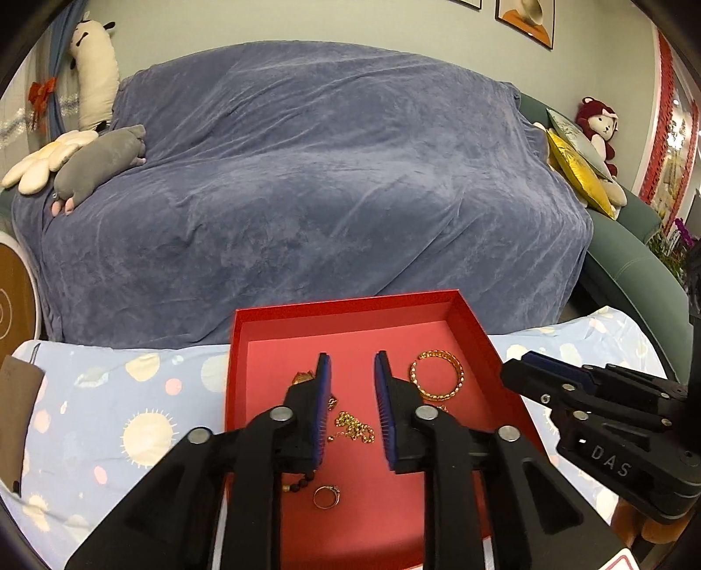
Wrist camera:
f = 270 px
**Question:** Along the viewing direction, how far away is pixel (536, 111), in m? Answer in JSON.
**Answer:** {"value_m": 1.018}

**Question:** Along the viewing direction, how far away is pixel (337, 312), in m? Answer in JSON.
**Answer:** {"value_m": 0.274}

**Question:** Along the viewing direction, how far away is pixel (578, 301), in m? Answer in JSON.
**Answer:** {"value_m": 0.909}

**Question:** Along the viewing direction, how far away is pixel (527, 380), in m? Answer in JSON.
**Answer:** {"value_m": 0.125}

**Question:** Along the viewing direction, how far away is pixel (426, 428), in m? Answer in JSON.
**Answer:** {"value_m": 0.074}

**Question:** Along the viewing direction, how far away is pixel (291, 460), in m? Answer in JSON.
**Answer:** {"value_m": 0.065}

